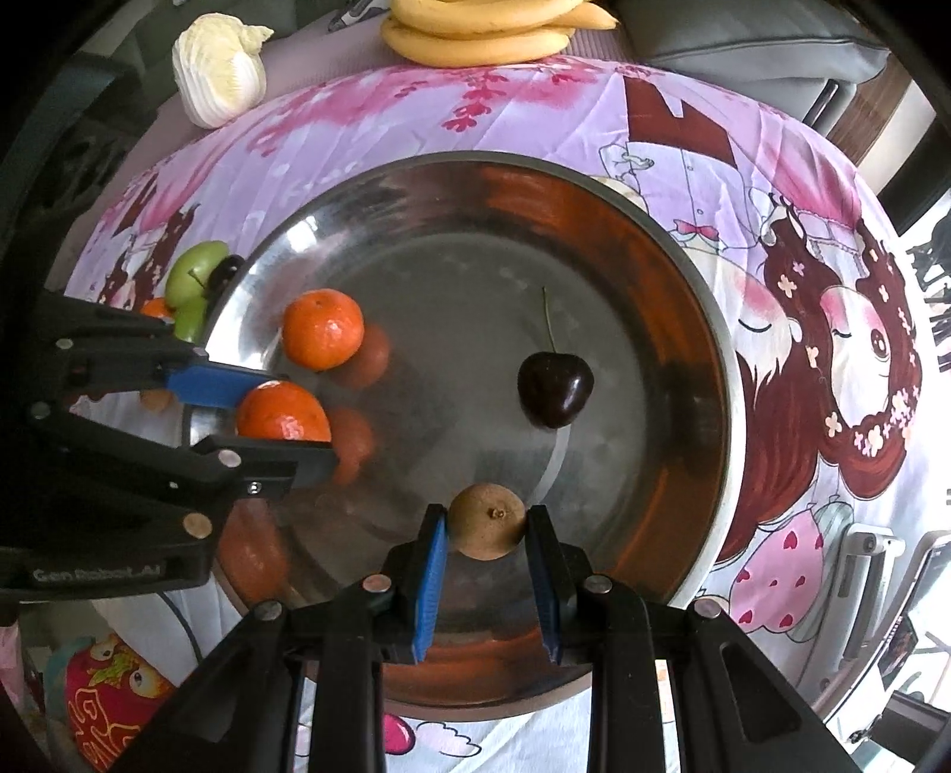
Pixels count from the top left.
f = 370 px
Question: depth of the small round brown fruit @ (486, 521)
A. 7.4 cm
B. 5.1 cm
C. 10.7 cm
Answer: C

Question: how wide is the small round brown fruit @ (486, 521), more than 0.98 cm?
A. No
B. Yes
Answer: B

